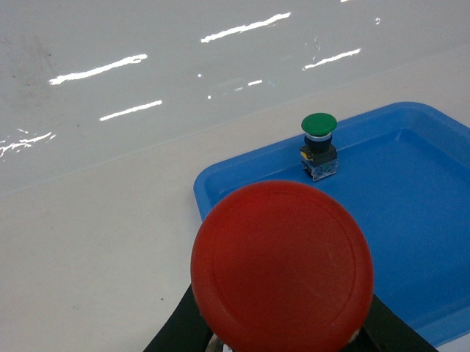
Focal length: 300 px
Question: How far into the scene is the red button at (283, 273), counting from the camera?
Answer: 61 mm

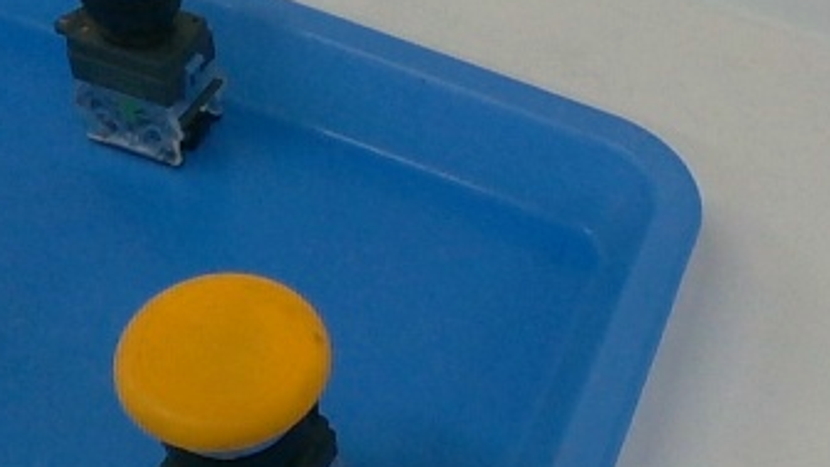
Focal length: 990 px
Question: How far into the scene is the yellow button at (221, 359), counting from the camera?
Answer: 175 mm

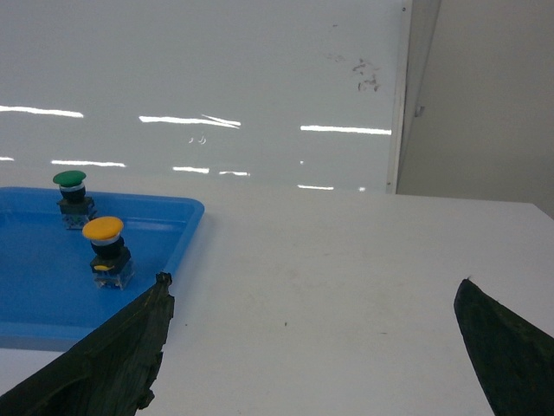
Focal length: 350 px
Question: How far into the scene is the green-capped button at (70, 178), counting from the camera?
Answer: 447 mm

